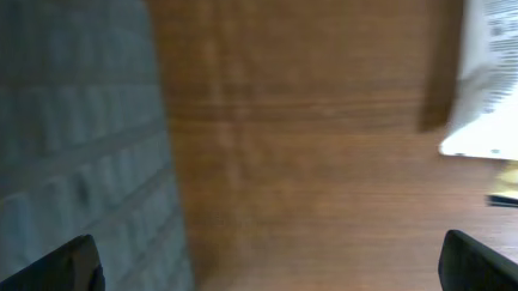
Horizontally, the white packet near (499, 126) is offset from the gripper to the right.
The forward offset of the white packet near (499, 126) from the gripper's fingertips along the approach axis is 194 mm.
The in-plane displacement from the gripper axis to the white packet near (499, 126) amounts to 175 mm to the right and 65 mm down.
